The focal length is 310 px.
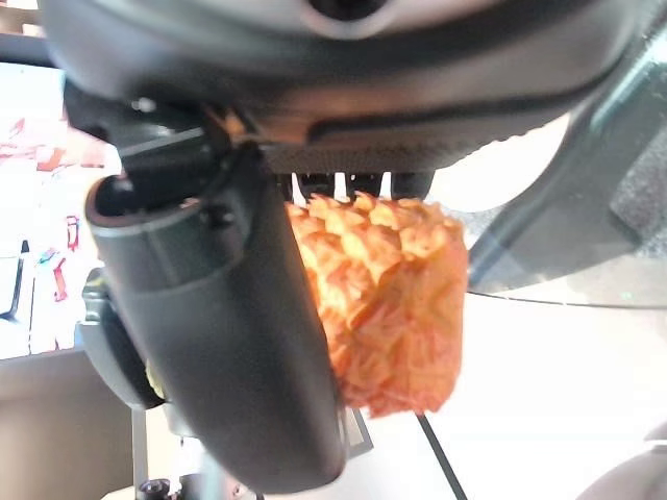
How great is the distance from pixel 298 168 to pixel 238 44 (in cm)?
3.9

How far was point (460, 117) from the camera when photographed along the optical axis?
0.051 metres

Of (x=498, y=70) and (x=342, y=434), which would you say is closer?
(x=498, y=70)

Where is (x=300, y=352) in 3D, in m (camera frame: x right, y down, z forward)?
(-0.007, 0.020, 0.069)

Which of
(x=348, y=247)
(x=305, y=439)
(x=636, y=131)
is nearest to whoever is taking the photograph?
(x=305, y=439)

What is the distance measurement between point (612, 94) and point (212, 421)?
0.336 meters

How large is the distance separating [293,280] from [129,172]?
3.3 centimetres

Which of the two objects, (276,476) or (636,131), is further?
(636,131)

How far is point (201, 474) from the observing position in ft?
0.594

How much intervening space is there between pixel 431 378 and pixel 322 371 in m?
0.052

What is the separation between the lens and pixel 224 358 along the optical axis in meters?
0.060

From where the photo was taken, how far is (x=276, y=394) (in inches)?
2.70

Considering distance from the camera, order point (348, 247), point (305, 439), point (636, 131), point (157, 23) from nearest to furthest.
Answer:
point (157, 23), point (305, 439), point (348, 247), point (636, 131)

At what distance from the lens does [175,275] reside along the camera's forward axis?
0.167 feet

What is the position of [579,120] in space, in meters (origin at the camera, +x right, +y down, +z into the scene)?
(0.202, -0.113, 0.260)

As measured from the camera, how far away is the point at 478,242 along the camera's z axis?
1.154 ft

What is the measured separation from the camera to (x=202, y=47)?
3.8 cm

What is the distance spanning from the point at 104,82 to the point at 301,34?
0.029m

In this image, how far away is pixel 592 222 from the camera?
27.0 centimetres

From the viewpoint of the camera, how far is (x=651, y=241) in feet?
0.787

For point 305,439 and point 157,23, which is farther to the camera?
point 305,439

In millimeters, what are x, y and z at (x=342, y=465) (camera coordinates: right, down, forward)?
(3, 62, 95)
